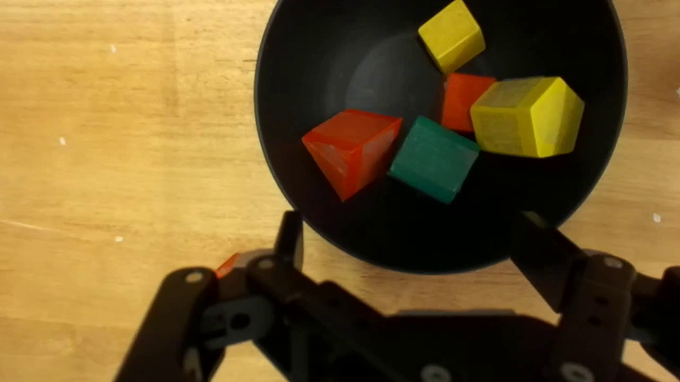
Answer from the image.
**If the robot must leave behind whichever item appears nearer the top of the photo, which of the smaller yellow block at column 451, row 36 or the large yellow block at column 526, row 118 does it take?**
The large yellow block.

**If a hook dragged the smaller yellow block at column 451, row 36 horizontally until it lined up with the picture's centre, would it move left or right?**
Left.

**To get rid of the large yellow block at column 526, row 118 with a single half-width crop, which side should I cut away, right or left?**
Right.

